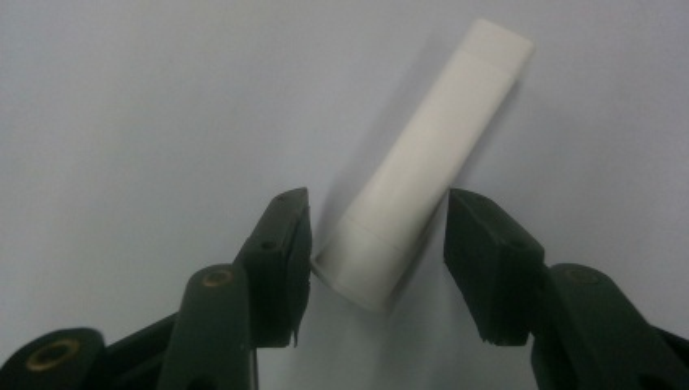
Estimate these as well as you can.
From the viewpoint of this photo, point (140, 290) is 13 centimeters away.
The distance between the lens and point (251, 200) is 13 centimeters.
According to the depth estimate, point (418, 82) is 12 centimeters from the camera.
